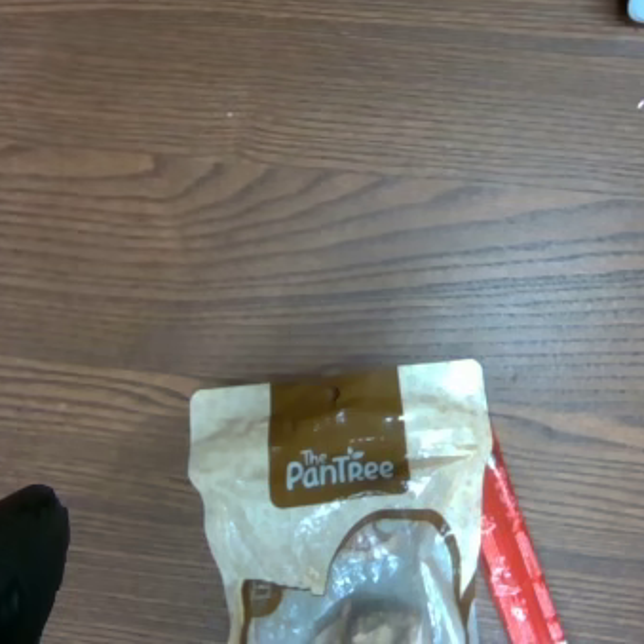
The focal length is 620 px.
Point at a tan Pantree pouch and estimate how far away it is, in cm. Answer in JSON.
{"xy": [337, 462], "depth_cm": 30.7}
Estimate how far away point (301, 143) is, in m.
0.350
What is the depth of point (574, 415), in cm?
33.1
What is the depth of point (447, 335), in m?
0.337
